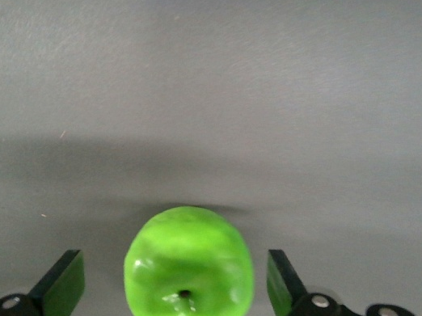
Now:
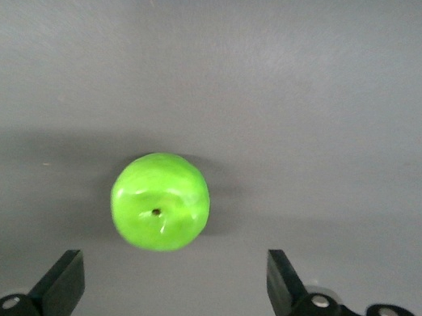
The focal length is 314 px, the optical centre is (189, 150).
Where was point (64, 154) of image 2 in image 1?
[64, 203]
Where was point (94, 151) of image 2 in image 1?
[102, 199]
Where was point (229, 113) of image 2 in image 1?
[270, 152]
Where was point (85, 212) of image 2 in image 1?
[89, 273]
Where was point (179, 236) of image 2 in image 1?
out of view
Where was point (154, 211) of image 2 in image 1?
[181, 293]
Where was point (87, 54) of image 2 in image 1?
[94, 80]
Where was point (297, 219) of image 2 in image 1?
[354, 283]
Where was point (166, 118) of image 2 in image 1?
[191, 158]
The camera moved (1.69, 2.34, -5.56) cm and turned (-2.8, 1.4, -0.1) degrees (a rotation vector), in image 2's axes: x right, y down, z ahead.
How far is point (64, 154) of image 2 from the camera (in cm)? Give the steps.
Same point in image 1: (64, 203)
Lens distortion: small
With the camera's turn undone = (64, 203) rotated by (2.8, -1.4, 0.1) degrees = (56, 188)
Disparity in y = 188 - 154 = 34 px
Pixels from centre = 188 - 150 = 38 px
Depth = (focal length · move down - pixels from centre · move ahead) / disparity = (314 · 2.34 - 38 · (-5.56)) / 34 = (734.76 - (-211.28)) / 34 = 946.04 / 34 = 27.8 cm
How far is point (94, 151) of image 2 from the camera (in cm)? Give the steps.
Same point in image 1: (102, 199)
Lens distortion: small
With the camera's turn undone = (102, 199) rotated by (2.8, -1.4, 0.1) degrees = (94, 184)
Disparity in y = 184 - 151 = 33 px
Pixels from centre = 184 - 150 = 34 px
Depth = (focal length · move down - pixels from centre · move ahead) / disparity = (314 · 2.34 - 34 · (-5.56)) / 33 = (734.76 - (-189.04)) / 33 = 923.8 / 33 = 28.0 cm
